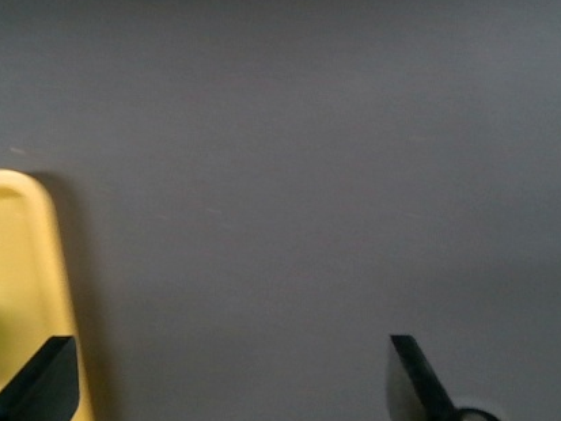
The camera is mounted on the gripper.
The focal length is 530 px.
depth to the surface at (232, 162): 42.8cm.
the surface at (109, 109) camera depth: 41.9cm.
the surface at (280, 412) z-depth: 45.4cm.
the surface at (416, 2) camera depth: 41.8cm.
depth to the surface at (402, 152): 43.2cm.
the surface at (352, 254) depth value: 44.0cm.
